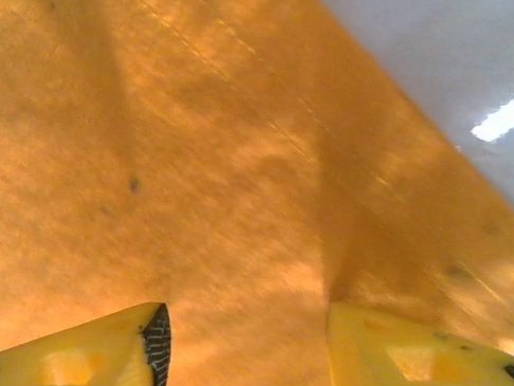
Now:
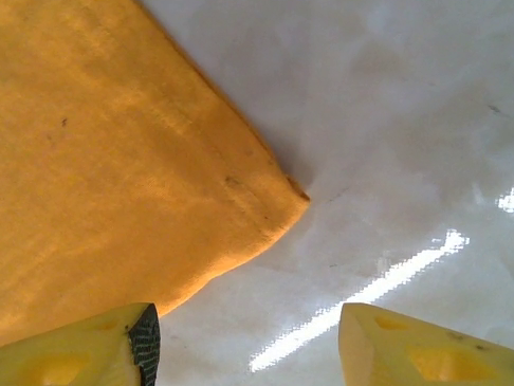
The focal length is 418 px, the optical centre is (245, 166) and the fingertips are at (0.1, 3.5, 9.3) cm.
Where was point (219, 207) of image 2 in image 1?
[426, 308]
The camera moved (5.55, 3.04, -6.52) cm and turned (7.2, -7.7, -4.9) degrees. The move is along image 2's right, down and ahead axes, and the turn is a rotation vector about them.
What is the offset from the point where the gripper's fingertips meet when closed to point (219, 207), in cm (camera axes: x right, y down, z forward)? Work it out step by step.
Match in image 1: (426, 308)
Lens distortion: small
With the camera's turn undone = (426, 308) rotated by (-7.2, 7.7, 4.9) degrees = (493, 403)
Disparity in x = 493 - 219 = 274 px
Pixels from centre = 493 - 245 = 248 px
Depth = (focal length * move right - pixels from centre * move ahead) / disparity = (418 * 5.55 - 248 * (-6.52)) / 274 = (2319.9 - (-1616.96)) / 274 = 3936.86 / 274 = 14.4 cm
Right of the camera = (x - centre x) * depth / focal length = (219 - 245) * 14.4 / 418 = -0.9 cm
Down from the camera = (y - centre y) * depth / focal length = (207 - 166) * 14.4 / 418 = 1.4 cm
Offset = (right, down, depth) - fingertips = (-0.9, 1.4, 14.4) - (0.1, 3.5, 9.3) = (-1.0, -2.1, 5.1) cm
Would the fingertips close on that exact spot? no
